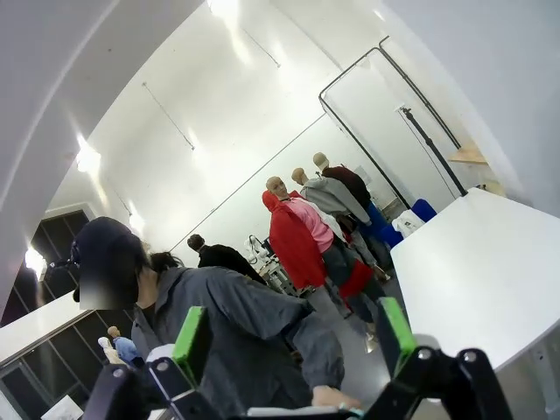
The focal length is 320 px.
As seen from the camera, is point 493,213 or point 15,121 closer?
point 493,213

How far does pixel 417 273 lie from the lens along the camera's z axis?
1.179 metres

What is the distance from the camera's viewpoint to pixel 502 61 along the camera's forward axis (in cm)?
76.7

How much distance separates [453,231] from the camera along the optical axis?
1.250m

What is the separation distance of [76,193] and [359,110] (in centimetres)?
579.5

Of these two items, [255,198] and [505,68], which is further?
[255,198]

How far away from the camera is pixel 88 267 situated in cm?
76.4

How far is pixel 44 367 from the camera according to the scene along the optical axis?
14.264 ft

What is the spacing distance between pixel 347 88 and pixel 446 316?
10.065ft

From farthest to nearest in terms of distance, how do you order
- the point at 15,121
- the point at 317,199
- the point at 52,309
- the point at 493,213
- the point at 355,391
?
the point at 52,309
the point at 317,199
the point at 355,391
the point at 15,121
the point at 493,213

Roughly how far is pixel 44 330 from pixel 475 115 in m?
7.050

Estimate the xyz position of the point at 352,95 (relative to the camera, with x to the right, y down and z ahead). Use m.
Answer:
(0.806, -1.369, 3.314)

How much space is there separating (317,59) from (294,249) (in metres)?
3.744

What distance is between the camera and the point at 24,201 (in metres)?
1.667

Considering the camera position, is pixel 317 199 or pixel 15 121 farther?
pixel 317 199

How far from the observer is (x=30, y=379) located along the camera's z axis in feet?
13.012

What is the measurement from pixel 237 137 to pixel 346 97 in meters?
2.414

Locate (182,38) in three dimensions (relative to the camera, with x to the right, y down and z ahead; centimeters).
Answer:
(-179.0, -326.6, 491.0)

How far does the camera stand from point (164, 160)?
5445 millimetres

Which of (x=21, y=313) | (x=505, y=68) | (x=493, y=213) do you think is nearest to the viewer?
(x=505, y=68)

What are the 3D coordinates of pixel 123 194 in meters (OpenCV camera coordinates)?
(-3.075, -0.442, 5.650)

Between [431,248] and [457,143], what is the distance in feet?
9.077

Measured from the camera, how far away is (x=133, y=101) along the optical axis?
525.1 centimetres
